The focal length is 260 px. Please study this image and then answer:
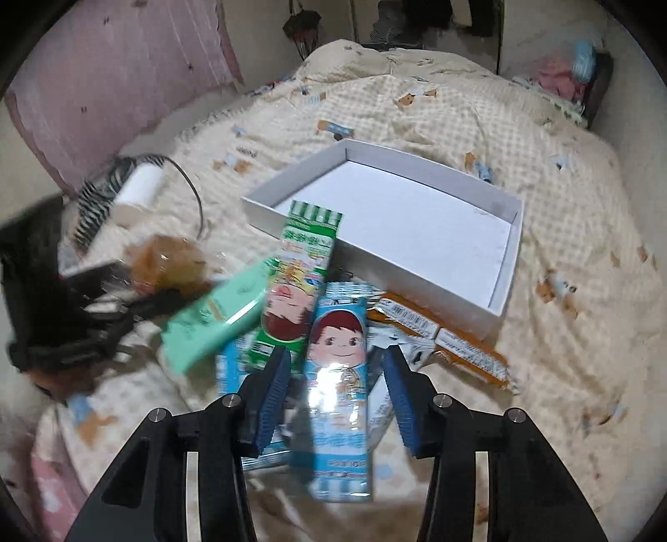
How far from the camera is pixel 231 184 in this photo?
389 millimetres

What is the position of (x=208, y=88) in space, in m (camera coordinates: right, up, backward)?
(-0.816, 1.253, -1.135)

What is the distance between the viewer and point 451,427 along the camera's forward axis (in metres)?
0.061

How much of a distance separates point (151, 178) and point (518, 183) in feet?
2.209

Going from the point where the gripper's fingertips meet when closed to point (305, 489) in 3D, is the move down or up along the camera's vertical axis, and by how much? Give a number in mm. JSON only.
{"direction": "down", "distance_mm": 69}

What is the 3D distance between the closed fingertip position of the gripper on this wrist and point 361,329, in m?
0.029

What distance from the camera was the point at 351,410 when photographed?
12.1 cm

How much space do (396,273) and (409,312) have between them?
29 millimetres

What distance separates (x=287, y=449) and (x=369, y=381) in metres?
0.060

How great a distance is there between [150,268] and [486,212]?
1.156 ft

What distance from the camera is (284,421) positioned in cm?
12.6

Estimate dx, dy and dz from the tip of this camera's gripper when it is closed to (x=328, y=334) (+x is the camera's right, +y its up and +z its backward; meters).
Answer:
(-0.006, 0.008, -0.020)

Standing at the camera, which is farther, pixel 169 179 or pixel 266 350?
pixel 169 179

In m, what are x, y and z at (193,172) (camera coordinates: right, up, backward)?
(-0.283, 0.222, -0.418)

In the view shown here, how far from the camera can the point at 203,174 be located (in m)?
0.396

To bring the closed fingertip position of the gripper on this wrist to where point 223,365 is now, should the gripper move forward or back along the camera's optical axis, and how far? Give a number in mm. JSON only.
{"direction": "forward", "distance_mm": 20}

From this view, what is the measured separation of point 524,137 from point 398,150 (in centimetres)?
20.5

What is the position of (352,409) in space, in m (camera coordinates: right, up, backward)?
(0.008, -0.063, -0.121)

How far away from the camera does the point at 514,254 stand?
18.2 centimetres

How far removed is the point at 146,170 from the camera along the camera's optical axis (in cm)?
41.8

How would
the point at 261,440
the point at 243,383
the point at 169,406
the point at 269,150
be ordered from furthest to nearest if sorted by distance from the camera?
the point at 269,150, the point at 169,406, the point at 243,383, the point at 261,440

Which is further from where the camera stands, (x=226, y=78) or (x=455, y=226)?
(x=226, y=78)

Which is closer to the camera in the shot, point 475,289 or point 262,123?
point 475,289

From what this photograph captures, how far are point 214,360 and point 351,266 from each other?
5.00 inches

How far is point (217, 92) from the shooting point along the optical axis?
1.201 meters

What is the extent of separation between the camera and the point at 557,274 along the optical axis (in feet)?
0.688

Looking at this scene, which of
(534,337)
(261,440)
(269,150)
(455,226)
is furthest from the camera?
(269,150)
